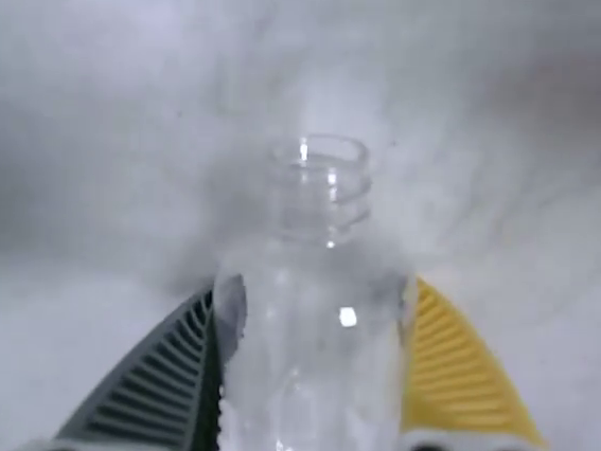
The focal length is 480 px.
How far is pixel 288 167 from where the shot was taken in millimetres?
114

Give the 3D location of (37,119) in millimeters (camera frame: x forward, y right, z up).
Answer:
(108, -60, 24)

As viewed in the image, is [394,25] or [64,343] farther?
[64,343]

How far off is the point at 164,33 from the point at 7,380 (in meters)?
0.123

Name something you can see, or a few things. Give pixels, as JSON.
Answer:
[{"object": "clear uncapped plastic bottle", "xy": [320, 191]}]

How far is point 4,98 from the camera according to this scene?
10.6cm

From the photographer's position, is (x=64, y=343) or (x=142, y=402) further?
(x=64, y=343)

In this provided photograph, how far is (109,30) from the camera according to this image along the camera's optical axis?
0.099m

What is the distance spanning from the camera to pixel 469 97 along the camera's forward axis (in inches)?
4.10

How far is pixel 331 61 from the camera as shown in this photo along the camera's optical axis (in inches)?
3.97

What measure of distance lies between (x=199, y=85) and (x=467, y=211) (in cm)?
7.0

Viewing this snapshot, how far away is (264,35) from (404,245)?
6.1cm

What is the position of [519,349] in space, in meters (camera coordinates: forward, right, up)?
(0.141, 0.063, -0.036)

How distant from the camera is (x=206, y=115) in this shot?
4.23 inches

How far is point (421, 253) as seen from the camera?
4.91 inches

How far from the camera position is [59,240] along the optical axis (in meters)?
0.125

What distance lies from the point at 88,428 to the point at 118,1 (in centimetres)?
8.4
